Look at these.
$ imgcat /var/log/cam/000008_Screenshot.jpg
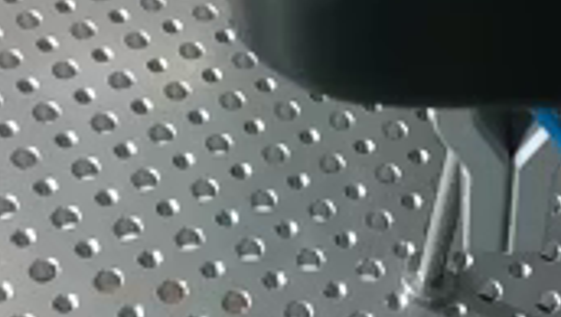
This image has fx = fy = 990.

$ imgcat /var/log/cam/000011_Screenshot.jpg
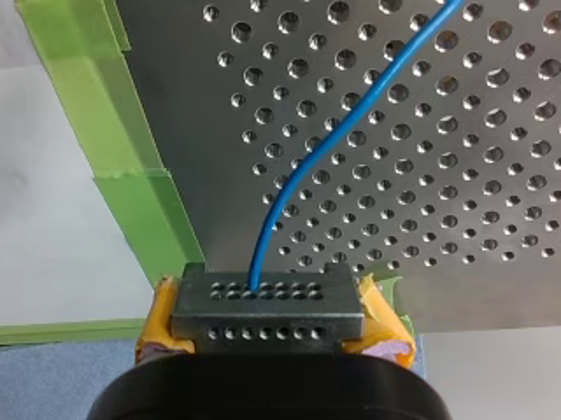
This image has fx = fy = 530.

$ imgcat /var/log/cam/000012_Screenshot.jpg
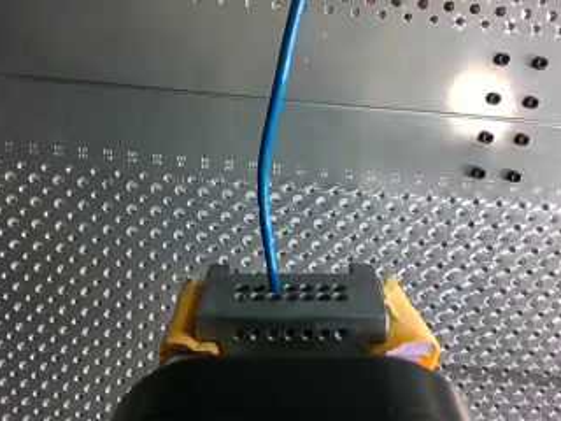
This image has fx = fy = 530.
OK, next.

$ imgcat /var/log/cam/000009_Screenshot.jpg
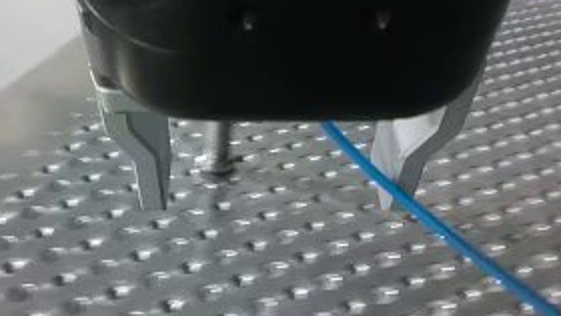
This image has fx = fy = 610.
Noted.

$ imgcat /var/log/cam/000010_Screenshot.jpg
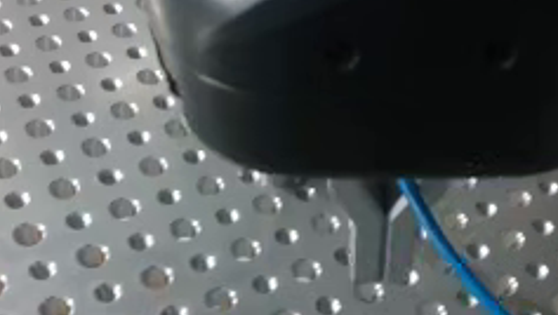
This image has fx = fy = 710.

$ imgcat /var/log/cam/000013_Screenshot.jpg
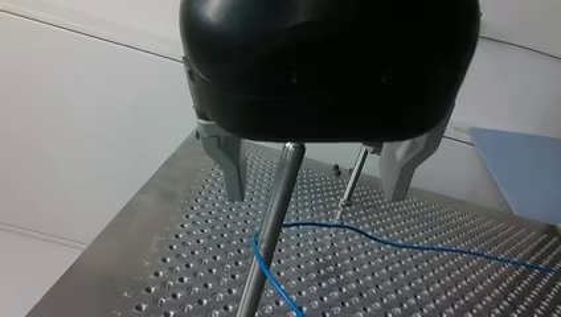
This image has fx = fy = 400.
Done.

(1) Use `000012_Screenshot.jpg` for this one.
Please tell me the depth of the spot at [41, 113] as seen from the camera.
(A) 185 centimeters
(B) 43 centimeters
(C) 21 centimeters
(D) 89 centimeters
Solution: B
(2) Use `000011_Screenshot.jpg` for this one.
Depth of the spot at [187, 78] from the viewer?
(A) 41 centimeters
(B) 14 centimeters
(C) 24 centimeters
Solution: C
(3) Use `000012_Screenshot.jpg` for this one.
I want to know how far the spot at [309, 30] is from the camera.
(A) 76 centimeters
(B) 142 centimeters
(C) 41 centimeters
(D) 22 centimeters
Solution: C
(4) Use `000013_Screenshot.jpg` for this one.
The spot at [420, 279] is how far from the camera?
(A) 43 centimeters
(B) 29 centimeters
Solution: A
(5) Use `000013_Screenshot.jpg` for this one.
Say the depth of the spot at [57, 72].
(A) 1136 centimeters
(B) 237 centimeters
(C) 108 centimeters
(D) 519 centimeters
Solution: C
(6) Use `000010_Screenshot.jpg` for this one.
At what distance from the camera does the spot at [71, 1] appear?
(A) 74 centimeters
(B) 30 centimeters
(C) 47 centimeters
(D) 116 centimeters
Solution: B
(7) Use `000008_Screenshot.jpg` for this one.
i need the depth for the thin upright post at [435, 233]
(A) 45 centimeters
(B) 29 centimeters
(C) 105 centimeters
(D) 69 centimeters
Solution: B
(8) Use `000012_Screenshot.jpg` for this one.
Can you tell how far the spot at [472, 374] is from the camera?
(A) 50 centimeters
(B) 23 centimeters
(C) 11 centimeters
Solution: A
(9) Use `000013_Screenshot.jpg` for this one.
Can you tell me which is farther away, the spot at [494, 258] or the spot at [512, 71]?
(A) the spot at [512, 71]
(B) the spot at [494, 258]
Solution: A
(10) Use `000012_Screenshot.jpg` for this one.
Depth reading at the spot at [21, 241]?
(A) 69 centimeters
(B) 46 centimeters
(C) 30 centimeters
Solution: B
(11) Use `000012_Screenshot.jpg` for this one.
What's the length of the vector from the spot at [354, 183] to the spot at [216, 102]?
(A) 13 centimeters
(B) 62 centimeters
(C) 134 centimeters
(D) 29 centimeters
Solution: A
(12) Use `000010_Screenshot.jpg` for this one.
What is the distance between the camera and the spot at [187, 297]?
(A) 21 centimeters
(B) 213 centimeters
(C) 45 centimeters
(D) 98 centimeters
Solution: A
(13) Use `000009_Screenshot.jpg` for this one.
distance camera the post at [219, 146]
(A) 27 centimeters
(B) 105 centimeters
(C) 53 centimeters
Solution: A
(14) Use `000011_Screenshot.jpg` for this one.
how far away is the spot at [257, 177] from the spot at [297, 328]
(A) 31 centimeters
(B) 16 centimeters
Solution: B
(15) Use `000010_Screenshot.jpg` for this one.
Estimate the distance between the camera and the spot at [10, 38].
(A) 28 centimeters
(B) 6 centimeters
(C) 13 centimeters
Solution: A
